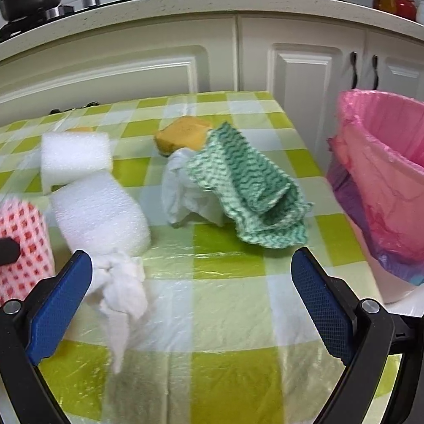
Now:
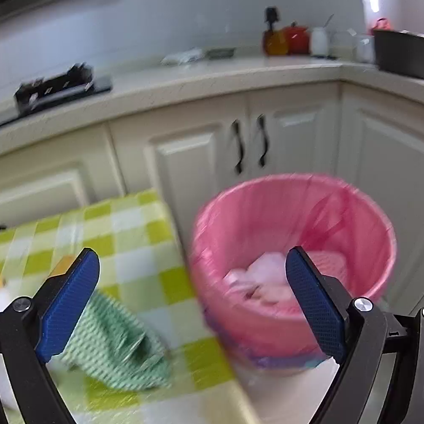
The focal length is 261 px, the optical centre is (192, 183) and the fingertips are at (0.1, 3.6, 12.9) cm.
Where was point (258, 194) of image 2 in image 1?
[382, 106]
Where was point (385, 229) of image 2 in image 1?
out of view
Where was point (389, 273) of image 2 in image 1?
out of view
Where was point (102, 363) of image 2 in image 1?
[239, 206]
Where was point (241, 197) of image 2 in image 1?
[369, 102]
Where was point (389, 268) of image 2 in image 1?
out of view
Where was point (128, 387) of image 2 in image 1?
[263, 244]
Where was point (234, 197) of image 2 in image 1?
[365, 99]
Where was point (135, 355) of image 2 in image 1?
[273, 208]
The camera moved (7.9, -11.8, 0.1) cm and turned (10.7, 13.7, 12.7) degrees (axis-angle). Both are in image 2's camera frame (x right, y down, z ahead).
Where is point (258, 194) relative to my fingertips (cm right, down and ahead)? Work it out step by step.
Same point in image 1: (382, 106)
Lens distortion: too large to triangulate
Estimated depth: about 37.3 cm
Right of the camera: about 9.6 cm
Down from the camera: about 1.6 cm
From the fingertips = (right, down, depth) - fingertips = (9.6, 1.6, 37.3) - (0.1, 3.6, 12.9) = (9.5, -2.0, 24.4) cm
If I closed now, would that point be between the fingertips? no
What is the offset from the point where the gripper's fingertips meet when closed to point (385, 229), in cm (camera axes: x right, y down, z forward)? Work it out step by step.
Same point in image 1: out of view, so can't triangulate
Estimated depth: about 23.6 cm
Right of the camera: about 22.1 cm
Down from the camera: about 5.3 cm
From the fingertips = (right, down, depth) - fingertips = (22.1, 5.3, 23.6) - (0.1, 3.6, 12.9) = (22.0, 1.7, 10.7) cm
If I closed now, would that point be between the fingertips? no
